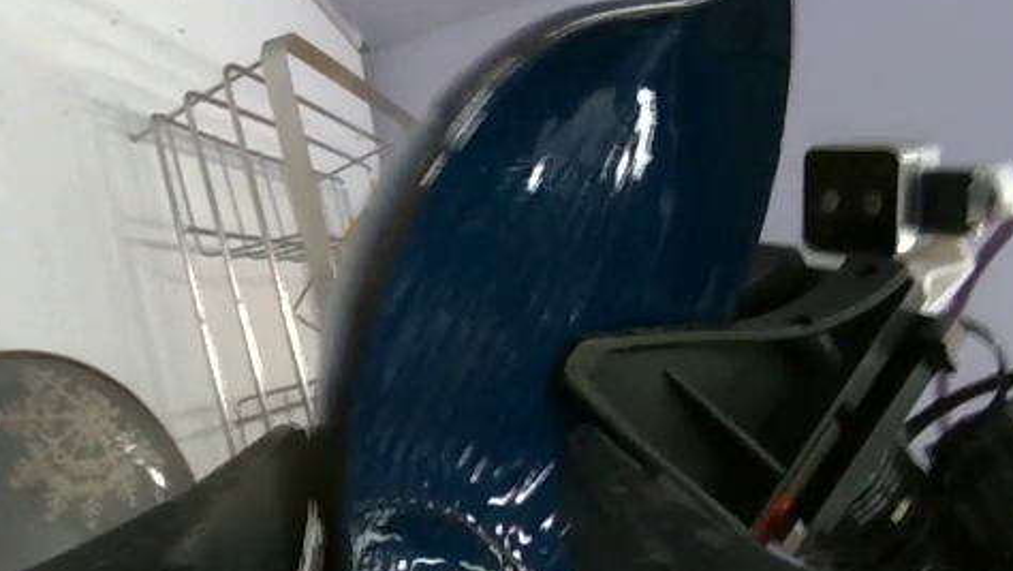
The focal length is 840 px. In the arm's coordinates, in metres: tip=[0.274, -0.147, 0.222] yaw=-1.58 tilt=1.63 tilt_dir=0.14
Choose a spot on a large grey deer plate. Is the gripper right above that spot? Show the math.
Large grey deer plate: at (13, 456)
Where the gripper would land: (391, 443)
Gap right in the picture ≈ 0.065 m, ignoring height (the point only appears left of the landing spot because of the viewpoint)
Gap up in the picture ≈ 0.108 m
Picture right, in the arm's axes = (cos(yaw), sin(yaw)) = (cos(-1.58), sin(-1.58)) = (-0.009, -1.000)
Picture up, in the arm's axes = (-sin(yaw), cos(yaw)) = (1.000, -0.009)
Move = gap right * picture right + gap up * picture up = 0.065 * (-0.009, -1.000) + 0.108 * (1.000, -0.009) = (0.107, -0.066) m
New position = tip + move = (0.274, -0.147) + (0.107, -0.066) = (0.381, -0.213) m
Distance to move = sqrt(0.107^2 + (-0.066)^2) = 0.126 m
Lined up (within 0.02 m)? 0.126 >= 0.02, so no
